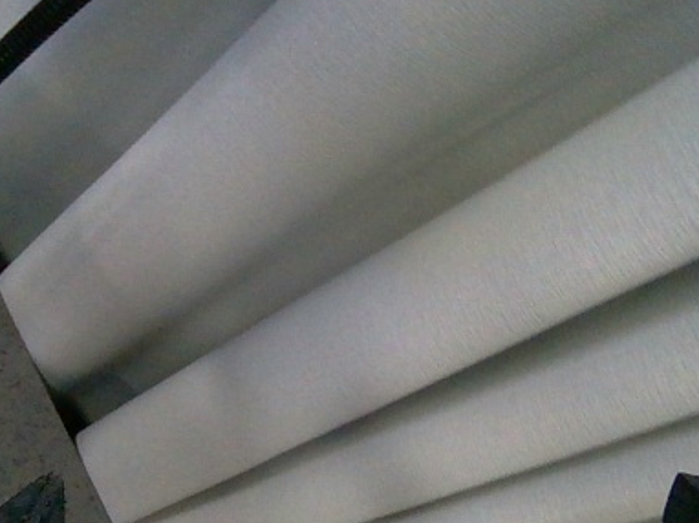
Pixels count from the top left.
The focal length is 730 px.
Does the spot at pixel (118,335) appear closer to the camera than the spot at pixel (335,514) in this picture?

No.

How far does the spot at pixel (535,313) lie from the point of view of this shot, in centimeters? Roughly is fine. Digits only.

22

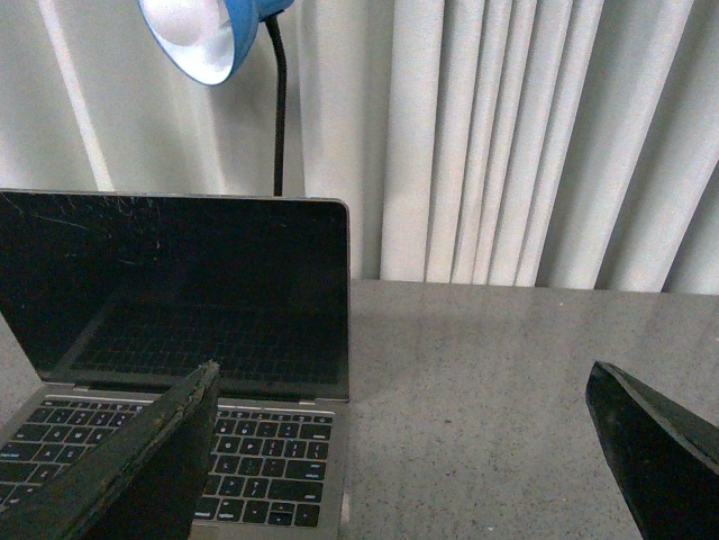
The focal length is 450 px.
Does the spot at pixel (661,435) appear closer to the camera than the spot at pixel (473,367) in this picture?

Yes.

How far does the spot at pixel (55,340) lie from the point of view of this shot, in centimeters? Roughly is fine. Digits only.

40

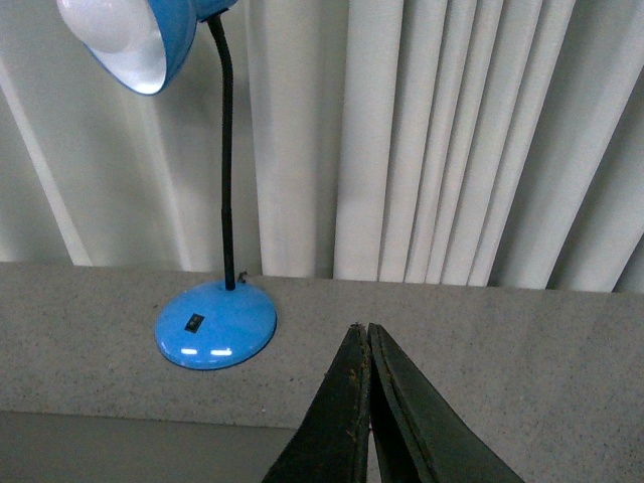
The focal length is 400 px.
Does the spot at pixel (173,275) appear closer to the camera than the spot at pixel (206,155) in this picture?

No.

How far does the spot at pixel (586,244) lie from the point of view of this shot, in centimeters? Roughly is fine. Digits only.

53

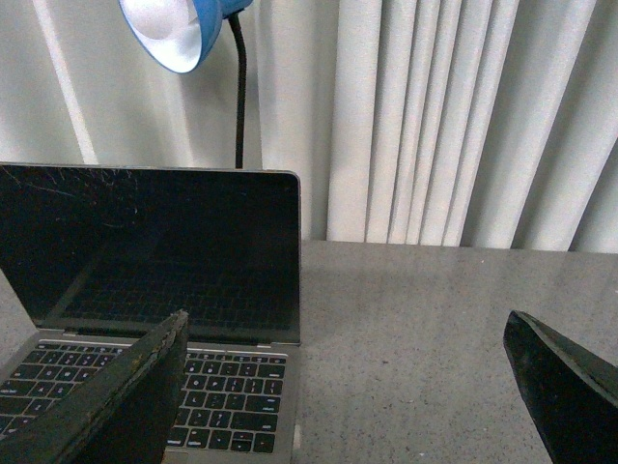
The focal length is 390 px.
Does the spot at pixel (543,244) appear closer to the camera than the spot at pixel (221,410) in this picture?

No.

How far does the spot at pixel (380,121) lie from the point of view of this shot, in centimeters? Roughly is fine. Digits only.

51

